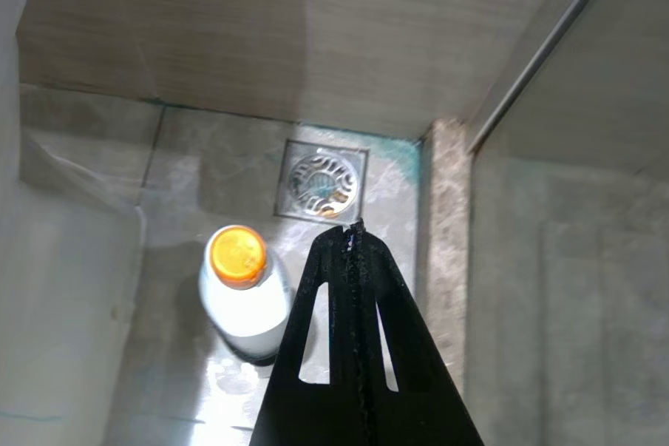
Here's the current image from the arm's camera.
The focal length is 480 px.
**In the actual world, the floor drain located at (323, 181) is how far from the bottle located at (243, 291)?
a. 52 centimetres b. 14 centimetres c. 21 centimetres d. 33 centimetres**
d

**Can you tell how far the floor drain located at (323, 181) is from the camera?
a. 123 centimetres b. 58 centimetres c. 27 centimetres d. 13 centimetres**
b

**Tell me how wide the floor drain located at (323, 181) is.
a. 10 centimetres b. 22 centimetres c. 48 centimetres**
a

